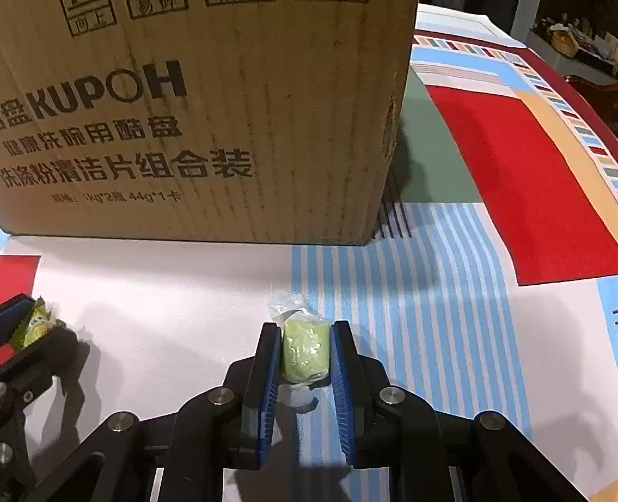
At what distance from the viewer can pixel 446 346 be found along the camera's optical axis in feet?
0.41

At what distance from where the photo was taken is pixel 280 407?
115mm

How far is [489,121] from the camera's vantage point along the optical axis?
8.49 inches

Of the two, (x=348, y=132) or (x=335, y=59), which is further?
(x=348, y=132)

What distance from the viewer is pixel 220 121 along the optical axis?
0.306ft

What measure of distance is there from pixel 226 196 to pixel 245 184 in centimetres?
1.1

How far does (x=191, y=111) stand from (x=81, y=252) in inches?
4.52

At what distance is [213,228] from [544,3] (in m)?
2.51

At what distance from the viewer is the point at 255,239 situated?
14.9 cm

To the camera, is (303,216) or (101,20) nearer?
(101,20)

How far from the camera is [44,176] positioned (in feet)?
0.37

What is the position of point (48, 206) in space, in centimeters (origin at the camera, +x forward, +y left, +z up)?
(13.0, 13.0, 2.1)

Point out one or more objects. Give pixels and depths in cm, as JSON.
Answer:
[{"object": "pale sweet", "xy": [305, 348], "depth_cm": 11.8}, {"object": "carton", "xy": [191, 84], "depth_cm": 8.1}]

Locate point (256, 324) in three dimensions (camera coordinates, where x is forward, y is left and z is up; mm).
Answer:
(133, 21, -30)

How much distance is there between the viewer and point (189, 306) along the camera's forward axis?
0.14m

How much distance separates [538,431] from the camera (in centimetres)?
10.2

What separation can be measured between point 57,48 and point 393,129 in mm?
107

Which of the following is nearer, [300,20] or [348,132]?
[300,20]
